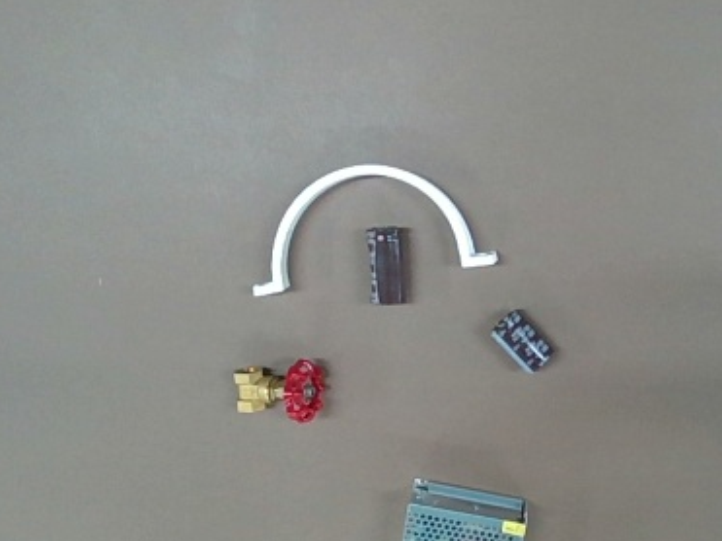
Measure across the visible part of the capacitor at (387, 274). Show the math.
True span ~ 6.2 cm
Edges: (387, 226), (387, 304)
Span in the image = 304 - 226 = 78 px
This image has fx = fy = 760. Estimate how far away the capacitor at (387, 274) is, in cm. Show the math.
Depth = focal length * true span / span in the image = 760 * 6.2 / 78 = 60.4 cm
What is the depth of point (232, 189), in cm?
62.6
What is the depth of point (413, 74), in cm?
60.2
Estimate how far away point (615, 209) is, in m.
0.609
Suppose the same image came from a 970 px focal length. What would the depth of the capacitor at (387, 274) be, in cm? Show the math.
Depth = focal length * true span / span in the image = 970 * 6.2 / 78 = 77.1 cm
